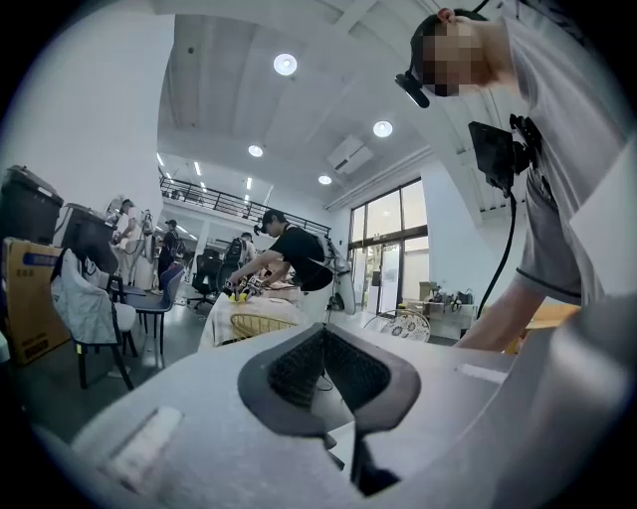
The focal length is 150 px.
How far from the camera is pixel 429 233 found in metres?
3.362

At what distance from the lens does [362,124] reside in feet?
12.478

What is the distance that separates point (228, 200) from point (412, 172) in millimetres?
6822

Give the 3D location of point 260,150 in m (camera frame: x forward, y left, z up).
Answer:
(4.426, 2.062, 3.453)

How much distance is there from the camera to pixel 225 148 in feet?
16.199

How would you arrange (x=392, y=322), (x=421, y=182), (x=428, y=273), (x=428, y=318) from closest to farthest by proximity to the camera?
(x=392, y=322)
(x=428, y=318)
(x=428, y=273)
(x=421, y=182)

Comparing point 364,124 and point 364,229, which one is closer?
point 364,124

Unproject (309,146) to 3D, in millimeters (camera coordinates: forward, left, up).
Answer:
(5009, 413, 3931)

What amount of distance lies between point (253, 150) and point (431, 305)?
271.81 inches

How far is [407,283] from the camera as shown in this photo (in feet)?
12.971

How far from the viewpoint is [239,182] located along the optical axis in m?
6.487

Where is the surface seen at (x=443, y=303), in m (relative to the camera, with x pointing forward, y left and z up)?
(2.183, -2.241, -0.977)

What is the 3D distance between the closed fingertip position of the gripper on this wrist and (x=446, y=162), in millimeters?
2194

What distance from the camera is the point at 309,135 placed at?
179.03 inches

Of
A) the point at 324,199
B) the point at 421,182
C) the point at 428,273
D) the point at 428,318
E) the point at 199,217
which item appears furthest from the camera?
the point at 324,199

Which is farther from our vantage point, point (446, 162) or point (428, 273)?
point (428, 273)

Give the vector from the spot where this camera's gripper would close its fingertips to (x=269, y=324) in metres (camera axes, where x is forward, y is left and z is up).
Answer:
(0.705, 0.310, -0.393)

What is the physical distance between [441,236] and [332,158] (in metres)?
4.367

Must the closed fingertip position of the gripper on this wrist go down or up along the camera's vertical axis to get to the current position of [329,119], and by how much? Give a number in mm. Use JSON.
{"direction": "up", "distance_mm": 4229}

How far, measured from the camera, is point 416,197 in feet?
13.656

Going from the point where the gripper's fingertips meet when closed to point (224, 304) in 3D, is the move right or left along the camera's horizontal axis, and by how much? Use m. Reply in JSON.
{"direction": "left", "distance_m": 0.628}

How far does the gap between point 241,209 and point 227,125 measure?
3.414 m

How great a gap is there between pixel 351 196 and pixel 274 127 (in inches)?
159.98

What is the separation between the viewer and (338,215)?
23.782 feet

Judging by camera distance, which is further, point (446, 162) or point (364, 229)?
point (364, 229)

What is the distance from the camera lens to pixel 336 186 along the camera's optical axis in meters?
6.803

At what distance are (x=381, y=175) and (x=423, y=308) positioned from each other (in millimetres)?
4366
